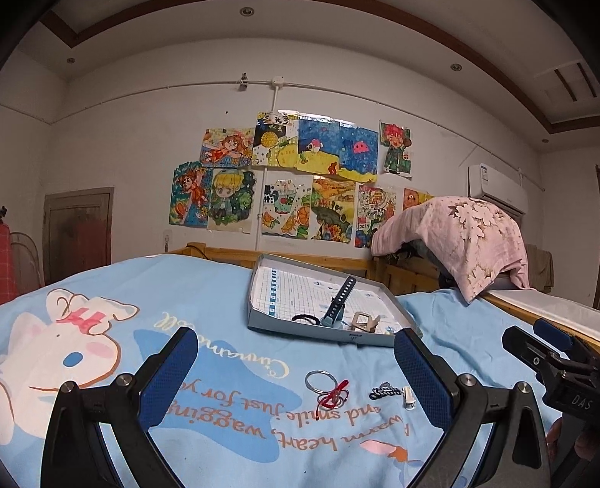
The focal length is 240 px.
depth from camera for the blue watch @ column 338, row 302
Report lengths in inches. -> 14.9
What's the distance to the point @ column 384, row 390 from the camera position in inches? -> 10.4
How far is the grey shallow tray @ column 300, row 328 from where the picture was taken in inches? -> 14.2
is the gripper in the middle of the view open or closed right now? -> it's open
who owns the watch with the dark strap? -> i can't tell who owns it from the photo.
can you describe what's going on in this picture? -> it's a bedroom seen over a bed with a light blue cartoon bedspread, where a shallow tray and a few small accessories are lying. colourful drawings are stuck on the white wall behind, near an air conditioner partly covered by a pink floral cloth. black gripper jaws show at the bottom, and part of another one is at the right edge.
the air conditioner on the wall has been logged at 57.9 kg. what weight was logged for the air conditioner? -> 57.9 kg
